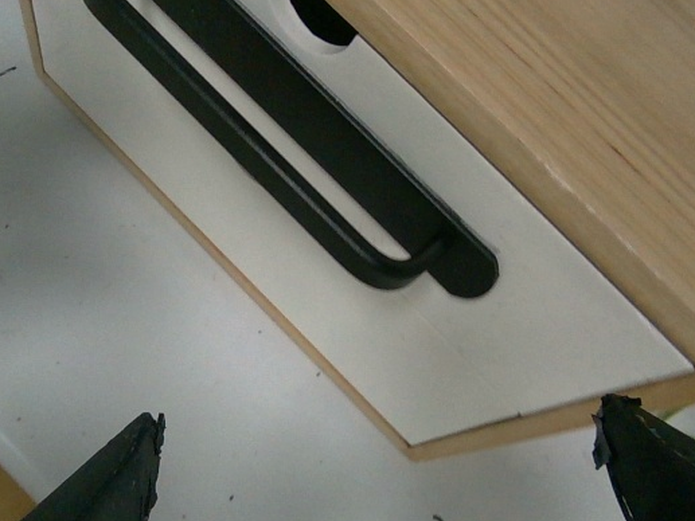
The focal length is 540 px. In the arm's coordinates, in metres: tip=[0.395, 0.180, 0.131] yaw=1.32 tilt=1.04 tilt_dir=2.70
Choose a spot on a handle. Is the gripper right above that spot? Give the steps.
Handle: pixel (421, 222)
Where the gripper would land: (190, 515)
Error right in the image ≈ 0.047 m
Error up in the image ≈ 0.084 m
Image right, in the arm's axes = (cos(yaw), sin(yaw)) = (cos(1.32), sin(1.32)) = (0.248, 0.969)
Image up, in the arm's axes = (-sin(yaw), cos(yaw)) = (-0.969, 0.248)
Move = error right * image right + error up * image up = 0.047 * (0.248, 0.969) + 0.084 * (-0.969, 0.248) = (-0.070, 0.066) m
New position = tip + move = (0.395, 0.180) + (-0.070, 0.066) = (0.325, 0.246) m
Length of the move = sqrt((-0.070)^2 + 0.066^2) = 0.096 m
Lined up (within 0.02 m)? 0.096 >= 0.02, so no
